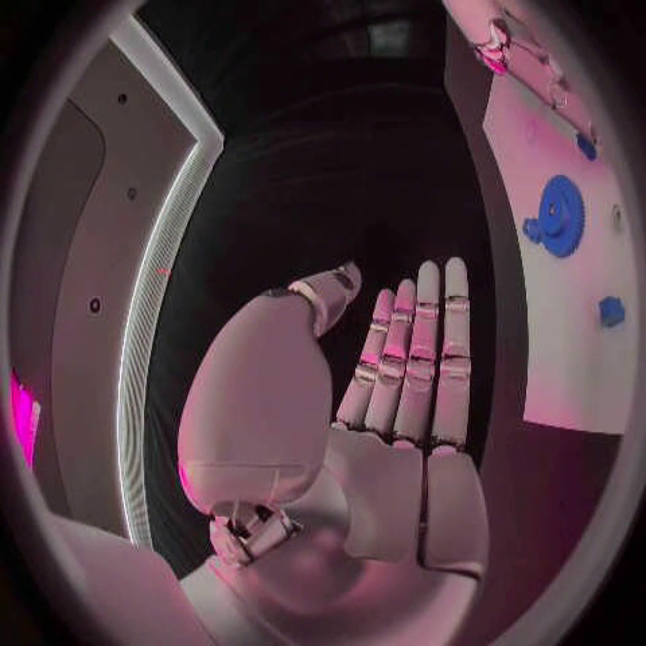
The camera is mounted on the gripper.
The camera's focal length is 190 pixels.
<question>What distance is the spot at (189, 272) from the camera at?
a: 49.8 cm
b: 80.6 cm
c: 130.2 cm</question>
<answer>b</answer>
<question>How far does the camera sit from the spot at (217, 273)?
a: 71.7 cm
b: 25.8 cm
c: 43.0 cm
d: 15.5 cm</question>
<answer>a</answer>
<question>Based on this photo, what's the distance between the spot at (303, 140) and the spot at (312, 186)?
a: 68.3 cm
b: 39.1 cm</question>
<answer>b</answer>
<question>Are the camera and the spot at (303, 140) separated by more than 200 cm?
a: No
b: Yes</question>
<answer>a</answer>
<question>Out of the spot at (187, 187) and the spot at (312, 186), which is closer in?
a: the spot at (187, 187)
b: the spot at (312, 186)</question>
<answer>b</answer>
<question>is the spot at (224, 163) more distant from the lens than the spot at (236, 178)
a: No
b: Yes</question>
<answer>b</answer>
